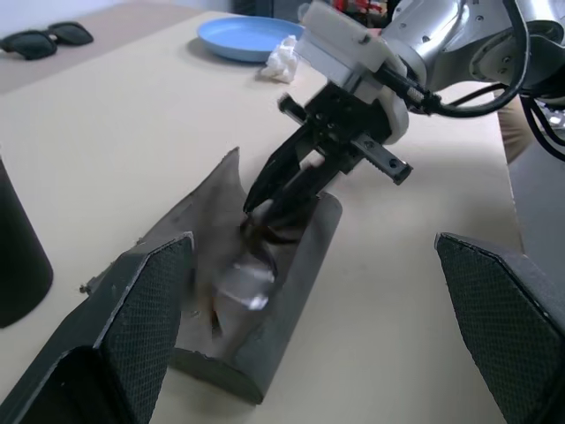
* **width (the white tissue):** 0.038 m
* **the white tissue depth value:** 0.486 m
